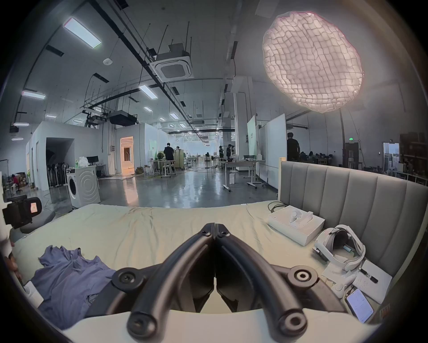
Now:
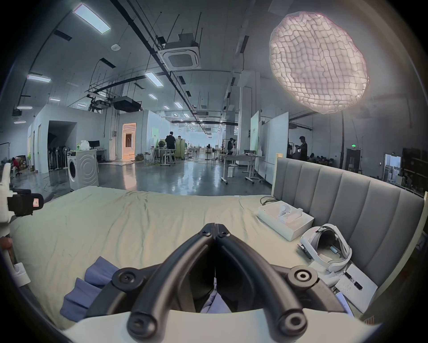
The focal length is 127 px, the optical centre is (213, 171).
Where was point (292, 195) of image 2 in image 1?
[299, 198]
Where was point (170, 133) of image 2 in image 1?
[168, 144]
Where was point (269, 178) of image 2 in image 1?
[271, 182]
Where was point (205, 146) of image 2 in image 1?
[204, 155]
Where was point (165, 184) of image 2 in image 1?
[167, 196]
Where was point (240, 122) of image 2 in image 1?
[237, 128]
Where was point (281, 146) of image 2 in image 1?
[281, 148]
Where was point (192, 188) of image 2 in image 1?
[194, 198]
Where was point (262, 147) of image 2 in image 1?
[262, 151]
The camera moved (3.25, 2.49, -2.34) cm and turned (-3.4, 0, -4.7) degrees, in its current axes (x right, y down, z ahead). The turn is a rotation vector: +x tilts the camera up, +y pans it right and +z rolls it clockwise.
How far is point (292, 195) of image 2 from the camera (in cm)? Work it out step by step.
Match in image 1: (299, 198)
Lens distortion: too large to triangulate
Depth ≈ 77.9 cm
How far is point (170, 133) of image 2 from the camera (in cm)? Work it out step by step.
Match in image 1: (168, 144)
Lens distortion: small
Corrected for the turn = (168, 144) rotated by (3.4, 0, 4.7) degrees = (170, 132)
Disparity in y = 132 − 133 = -1 px, too small to triangulate
Depth ≈ 664.0 cm
